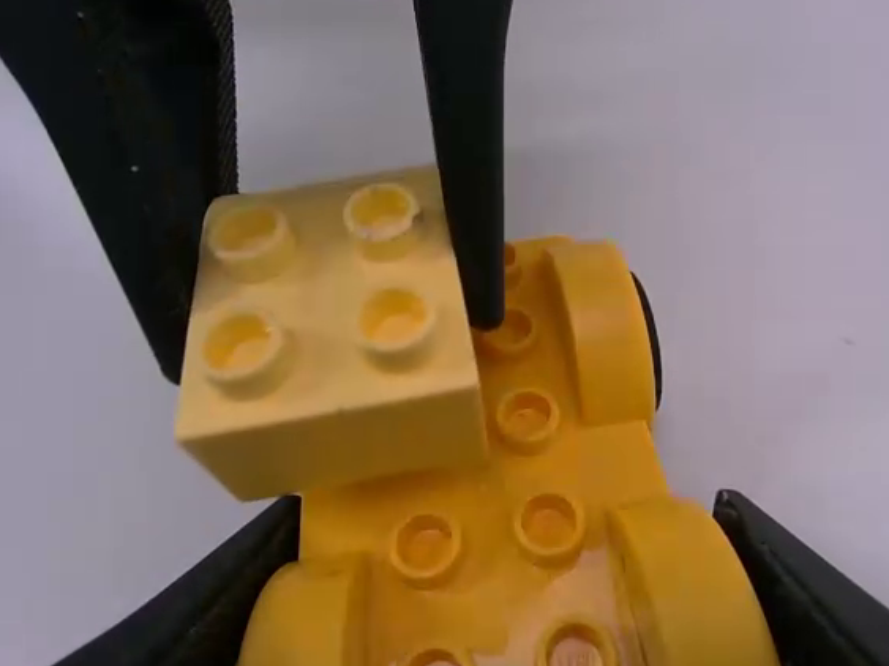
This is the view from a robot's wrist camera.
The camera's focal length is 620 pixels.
Q: Using the camera on my hand, how far up or down is the block seen at (332, 366) from where I point? I need it in centimeters. Format: JSON Count down as positive.
A: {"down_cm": -3.6}
Q: What's the lateral misalignment of the block seen at (332, 366) relative to the jaws? I need it in centimeters. Format: JSON Count left as positive.
A: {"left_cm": 2.0}
Q: How far does the block seen at (332, 366) lie from the point of view of this shot? I need it in centimeters. Format: JSON
A: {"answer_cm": 6.9}
